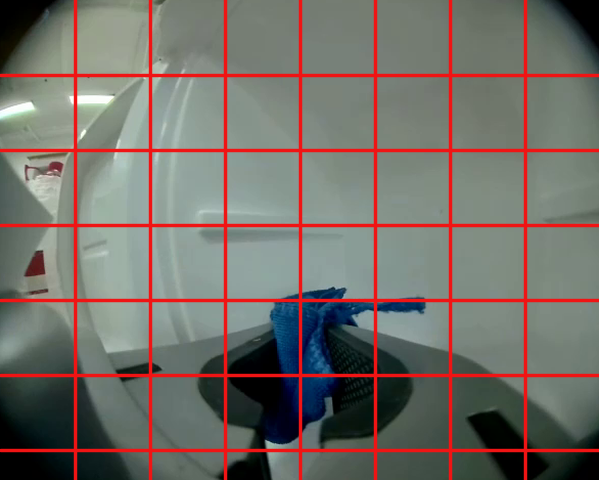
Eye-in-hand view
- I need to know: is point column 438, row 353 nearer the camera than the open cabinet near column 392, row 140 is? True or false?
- true
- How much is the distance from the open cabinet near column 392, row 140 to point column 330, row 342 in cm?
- 18.5 centimetres
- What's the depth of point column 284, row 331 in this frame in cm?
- 8.2 centimetres
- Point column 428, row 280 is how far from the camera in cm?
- 11.2 centimetres
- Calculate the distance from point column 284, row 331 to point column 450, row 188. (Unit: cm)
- 17.1 centimetres
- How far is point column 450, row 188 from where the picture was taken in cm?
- 9.6 centimetres
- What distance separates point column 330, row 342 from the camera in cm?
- 7.9 centimetres
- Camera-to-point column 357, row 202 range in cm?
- 15.8 centimetres
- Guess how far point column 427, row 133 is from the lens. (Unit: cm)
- 10.2 centimetres
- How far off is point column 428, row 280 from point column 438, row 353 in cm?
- 8.9 centimetres
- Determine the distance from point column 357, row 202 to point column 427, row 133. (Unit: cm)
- 10.1 centimetres
